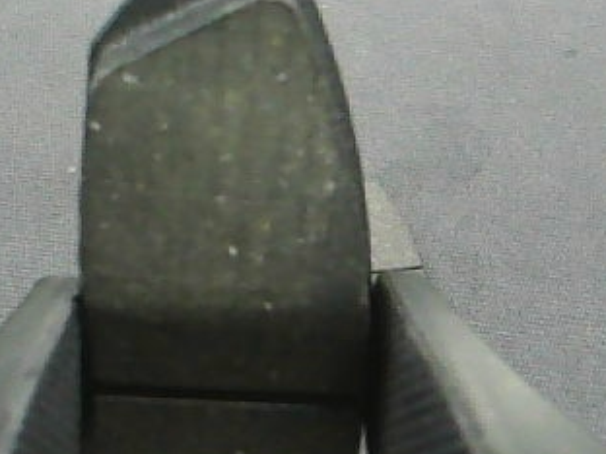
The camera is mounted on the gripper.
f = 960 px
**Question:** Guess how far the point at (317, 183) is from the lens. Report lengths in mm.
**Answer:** 109 millimeters

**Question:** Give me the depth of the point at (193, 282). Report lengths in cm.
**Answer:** 10.8 centimeters

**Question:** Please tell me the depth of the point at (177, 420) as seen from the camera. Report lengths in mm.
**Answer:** 116 millimeters

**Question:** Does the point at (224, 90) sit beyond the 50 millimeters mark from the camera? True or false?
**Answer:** true

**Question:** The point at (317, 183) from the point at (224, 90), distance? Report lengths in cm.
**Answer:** 1.5 centimeters

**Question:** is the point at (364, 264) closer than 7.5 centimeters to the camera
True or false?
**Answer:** false

